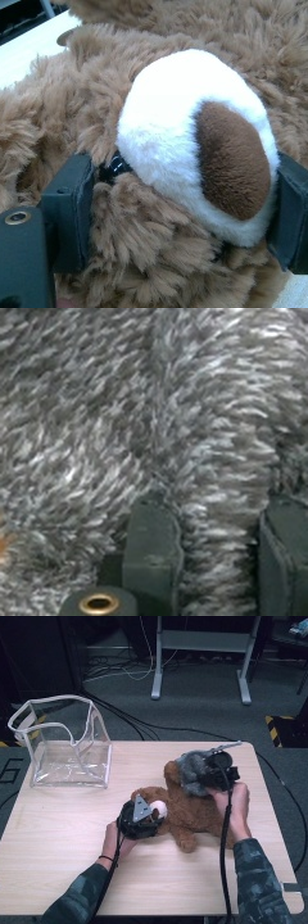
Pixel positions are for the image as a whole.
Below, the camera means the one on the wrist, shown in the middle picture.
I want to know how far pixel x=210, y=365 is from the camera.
About 92 mm from the camera.
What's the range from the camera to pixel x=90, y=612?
The depth is 69 mm.
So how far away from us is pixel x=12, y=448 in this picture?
It's roughly 100 mm from the lens.
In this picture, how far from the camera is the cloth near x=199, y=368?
The cloth near x=199, y=368 sits about 93 mm away.
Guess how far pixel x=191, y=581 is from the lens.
Its depth is about 92 mm.
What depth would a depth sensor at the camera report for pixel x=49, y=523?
105 mm from the camera.
